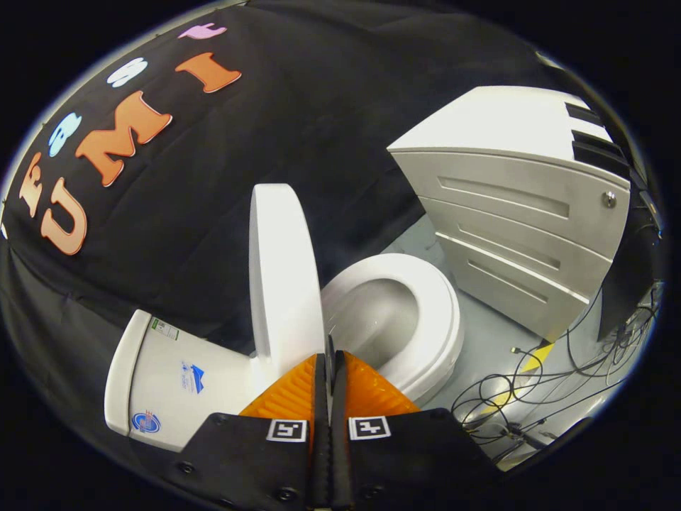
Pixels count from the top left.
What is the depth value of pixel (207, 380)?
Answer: 35 centimeters
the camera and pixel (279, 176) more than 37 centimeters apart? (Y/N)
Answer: Y
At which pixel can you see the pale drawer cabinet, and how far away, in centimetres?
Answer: (516, 213), 24 centimeters
